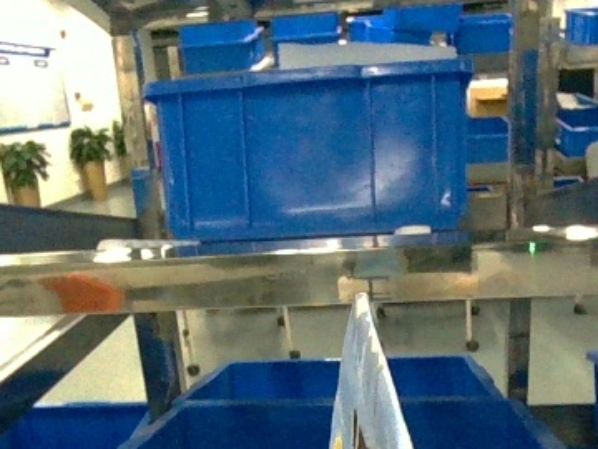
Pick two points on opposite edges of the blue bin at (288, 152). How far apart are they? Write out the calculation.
True size ≈ 32.2 cm
Edges: (165, 160), (464, 143)
Apparent size = √((464 - 165)² + (160 - 143)²) = 299 px
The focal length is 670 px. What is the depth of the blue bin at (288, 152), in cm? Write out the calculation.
Depth = focal length × true size / apparent size = 670 × 32.2 / 299 = 72.2 cm
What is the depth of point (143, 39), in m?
1.109
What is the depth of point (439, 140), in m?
0.700
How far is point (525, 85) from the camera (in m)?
1.051
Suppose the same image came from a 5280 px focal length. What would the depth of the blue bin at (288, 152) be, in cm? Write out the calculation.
Depth = focal length × true size / apparent size = 5280 × 32.2 / 299 = 568.6 cm
